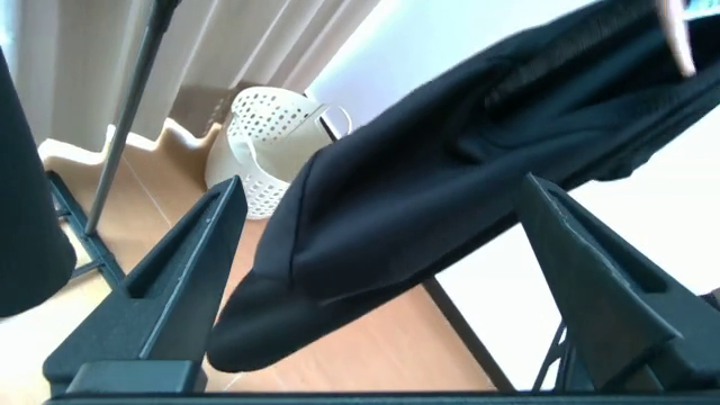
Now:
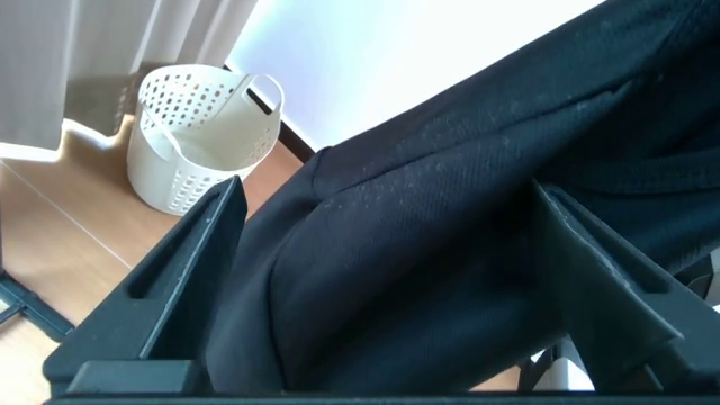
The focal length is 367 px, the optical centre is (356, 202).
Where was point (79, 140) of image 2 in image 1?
[174, 137]
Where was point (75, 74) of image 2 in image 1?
[188, 82]
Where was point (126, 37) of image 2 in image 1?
[234, 59]
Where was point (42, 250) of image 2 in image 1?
[125, 221]
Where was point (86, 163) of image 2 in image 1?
[174, 157]
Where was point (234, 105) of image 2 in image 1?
[306, 128]
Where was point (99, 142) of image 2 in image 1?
[189, 142]
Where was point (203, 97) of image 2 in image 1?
[281, 117]
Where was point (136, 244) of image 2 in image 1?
hidden
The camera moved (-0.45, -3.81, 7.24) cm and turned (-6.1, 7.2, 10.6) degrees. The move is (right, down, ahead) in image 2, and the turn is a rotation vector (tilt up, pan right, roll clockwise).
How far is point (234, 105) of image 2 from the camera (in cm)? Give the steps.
Match in image 1: (306, 128)
Lens distortion: small
With the camera's turn undone = (306, 128) rotated by (6.1, -7.2, -10.6) degrees = (239, 99)
Disparity in y = 99 - 105 = -6 px, too small to triangulate
Depth: about 121.0 cm
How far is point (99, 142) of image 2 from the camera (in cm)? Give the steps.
Match in image 1: (189, 142)
Lens distortion: small
With the camera's turn undone = (189, 142) rotated by (6.1, -7.2, -10.6) degrees = (113, 135)
Disparity in x = 113 - 99 = 14 px
Pixels from centre = 113 - 356 = -243 px
Depth = (focal length * move right - pixels from centre * move ahead) / disparity = (367 * (-0.45) - (-243) * 7.24) / 14 = (-165.15 - (-1759.32)) / 14 = 1594.17 / 14 = 113.9 cm
